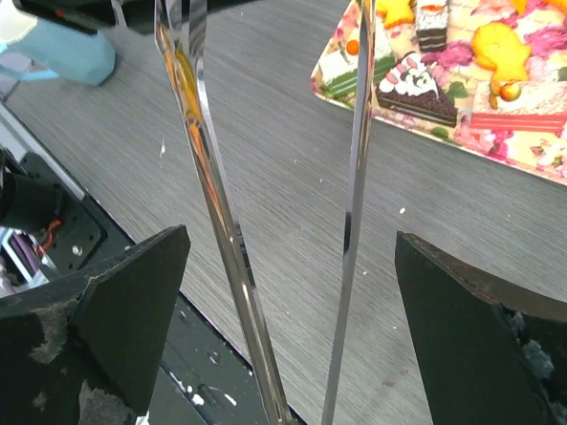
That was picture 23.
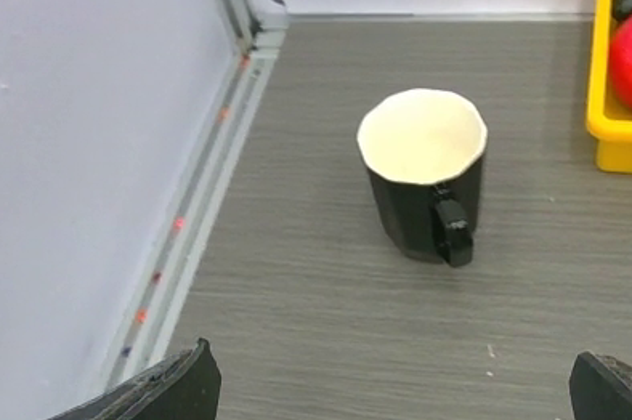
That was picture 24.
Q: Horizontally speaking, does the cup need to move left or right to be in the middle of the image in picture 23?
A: right
